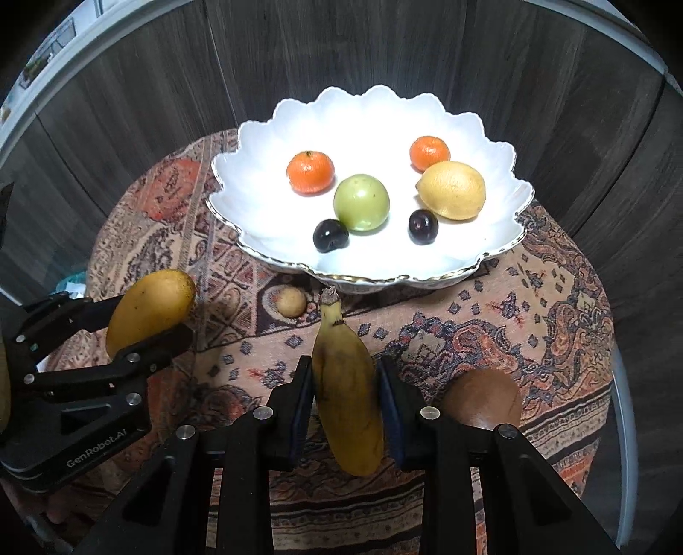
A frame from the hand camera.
Identify the one closer to the camera: point (325,209) or point (436,269).
Options: point (325,209) | point (436,269)

point (436,269)

For the log: distance between point (220,319) and point (303,163)?
Options: 7.7 centimetres | 16.0 centimetres

16.0 centimetres

I want the one farther from the camera, point (514,304) or point (193,240).
Options: point (193,240) | point (514,304)

point (193,240)

Please report the distance between the lens and point (512,165).
Options: 19.4 centimetres | 9.0 centimetres

19.4 centimetres

